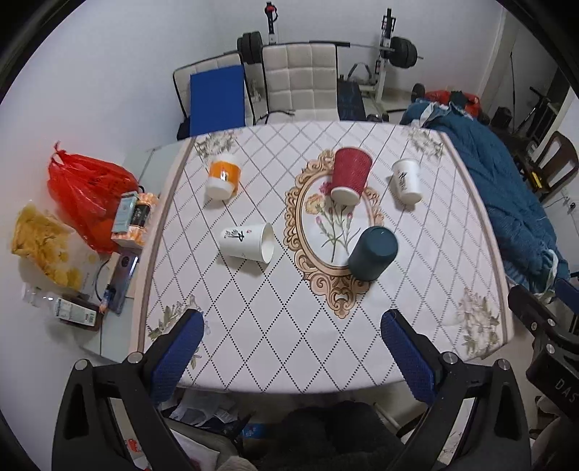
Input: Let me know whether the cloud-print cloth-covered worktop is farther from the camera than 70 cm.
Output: The camera can't see the cloud-print cloth-covered worktop from here.
